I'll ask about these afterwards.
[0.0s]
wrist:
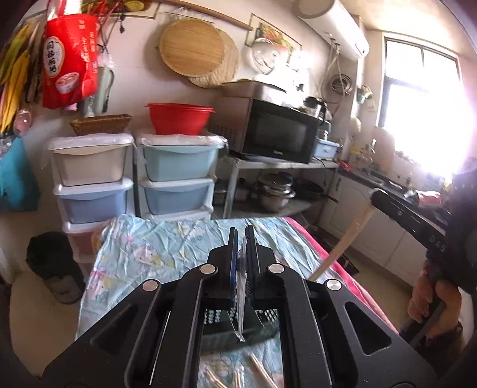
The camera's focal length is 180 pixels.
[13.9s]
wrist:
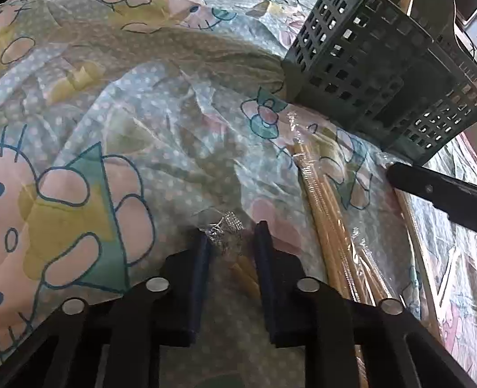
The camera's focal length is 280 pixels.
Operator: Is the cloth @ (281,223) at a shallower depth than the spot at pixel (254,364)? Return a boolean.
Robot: false
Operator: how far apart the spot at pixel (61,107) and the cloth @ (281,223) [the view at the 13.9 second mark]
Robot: 127 mm
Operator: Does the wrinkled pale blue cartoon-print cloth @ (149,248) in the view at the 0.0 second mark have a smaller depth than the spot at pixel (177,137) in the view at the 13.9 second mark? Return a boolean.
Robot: false
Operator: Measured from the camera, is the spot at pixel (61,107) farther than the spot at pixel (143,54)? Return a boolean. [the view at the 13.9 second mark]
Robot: false
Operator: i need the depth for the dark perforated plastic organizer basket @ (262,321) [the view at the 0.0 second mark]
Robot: 265 mm
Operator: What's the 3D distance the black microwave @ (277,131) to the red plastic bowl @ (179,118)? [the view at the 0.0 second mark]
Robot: 443 mm
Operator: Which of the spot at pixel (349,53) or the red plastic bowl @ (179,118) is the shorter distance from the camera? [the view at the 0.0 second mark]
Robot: the red plastic bowl @ (179,118)
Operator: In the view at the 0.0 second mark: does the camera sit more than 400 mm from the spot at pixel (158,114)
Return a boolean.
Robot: true
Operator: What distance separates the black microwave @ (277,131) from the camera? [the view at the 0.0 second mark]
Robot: 810 mm
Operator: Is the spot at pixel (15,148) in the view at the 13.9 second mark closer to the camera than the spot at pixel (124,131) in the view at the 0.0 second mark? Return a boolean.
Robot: true
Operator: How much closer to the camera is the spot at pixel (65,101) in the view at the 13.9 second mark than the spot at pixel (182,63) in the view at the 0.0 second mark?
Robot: 616 mm
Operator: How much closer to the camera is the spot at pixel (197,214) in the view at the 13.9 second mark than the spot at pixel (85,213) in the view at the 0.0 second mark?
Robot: 393 mm
